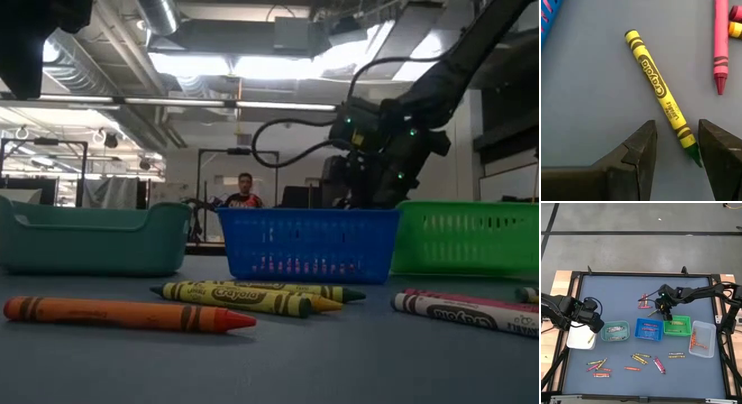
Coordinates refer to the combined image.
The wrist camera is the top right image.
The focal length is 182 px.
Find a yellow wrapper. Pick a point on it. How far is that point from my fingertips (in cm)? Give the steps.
Where the fingertips would meet: pixel (675, 130), depth ≈ 10.9 cm
Yellow wrapper: pixel (659, 88), depth ≈ 10.7 cm
Ahead = object depth - fingertip depth = 10.7 - 10.9 = -0.2 cm
Right of the fingertips ≈ -1.0 cm
Down from the fingertips ≈ -2.5 cm
Straight-line distance = sqrt(ahead^2 + right^2 + down^2) = sqrt((-0.2)^2 + (-1.0)^2 + (-2.5)^2) = 2.7 cm
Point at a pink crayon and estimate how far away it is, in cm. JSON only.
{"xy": [721, 45], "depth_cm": 11.2}
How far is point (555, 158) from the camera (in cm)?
10.4
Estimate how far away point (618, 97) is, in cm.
11.2
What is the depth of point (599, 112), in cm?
11.0
